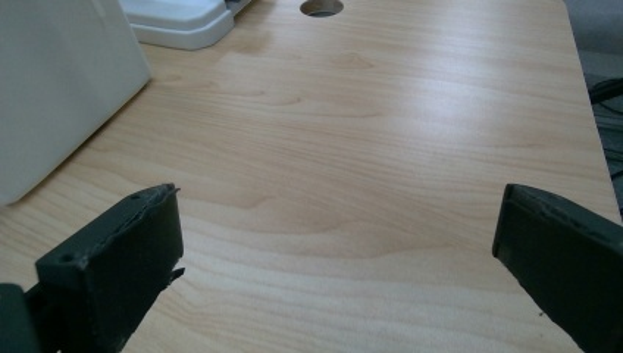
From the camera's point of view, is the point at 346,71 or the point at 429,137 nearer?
the point at 429,137

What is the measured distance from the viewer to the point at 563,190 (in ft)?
0.634

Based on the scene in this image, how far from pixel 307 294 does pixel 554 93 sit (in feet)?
0.807

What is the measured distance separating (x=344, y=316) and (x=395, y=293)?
29 millimetres

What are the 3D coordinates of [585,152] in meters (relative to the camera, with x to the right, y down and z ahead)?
(0.183, -0.016, 0.211)

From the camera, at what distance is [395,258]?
0.172m

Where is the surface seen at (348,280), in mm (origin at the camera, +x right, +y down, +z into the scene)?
(20, 54, 166)

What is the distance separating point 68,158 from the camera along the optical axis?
0.233 metres

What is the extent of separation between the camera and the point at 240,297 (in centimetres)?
16.3

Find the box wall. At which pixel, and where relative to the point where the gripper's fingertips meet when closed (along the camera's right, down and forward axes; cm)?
[59,88], offset (-17.6, -6.4, 9.8)

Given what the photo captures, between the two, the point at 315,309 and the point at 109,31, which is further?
the point at 109,31

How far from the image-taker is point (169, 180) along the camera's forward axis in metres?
0.215

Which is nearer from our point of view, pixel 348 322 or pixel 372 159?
pixel 348 322

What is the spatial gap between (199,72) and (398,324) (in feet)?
0.856

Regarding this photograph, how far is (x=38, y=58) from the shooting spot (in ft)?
0.639

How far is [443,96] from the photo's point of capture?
0.253m

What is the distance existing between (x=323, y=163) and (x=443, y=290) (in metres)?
0.104

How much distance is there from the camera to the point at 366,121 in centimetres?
24.0
